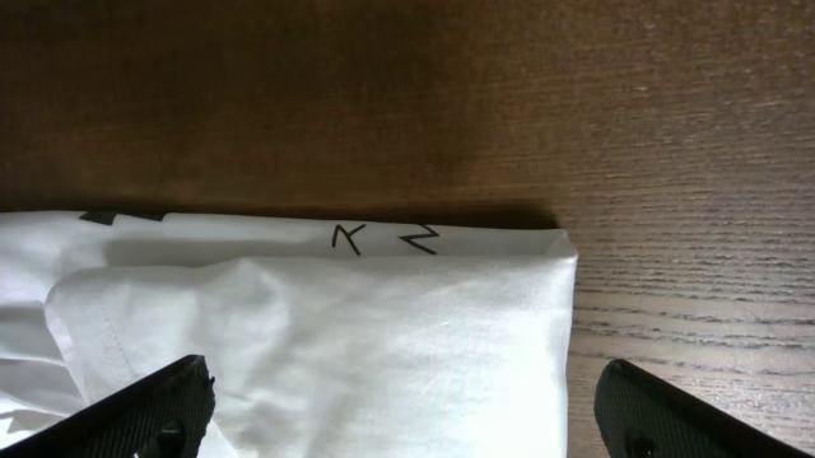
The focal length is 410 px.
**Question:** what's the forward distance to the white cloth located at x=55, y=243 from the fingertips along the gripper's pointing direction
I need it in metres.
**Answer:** 0.103 m.

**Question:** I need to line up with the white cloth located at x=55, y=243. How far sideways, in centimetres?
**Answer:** 16.9 cm to the left.

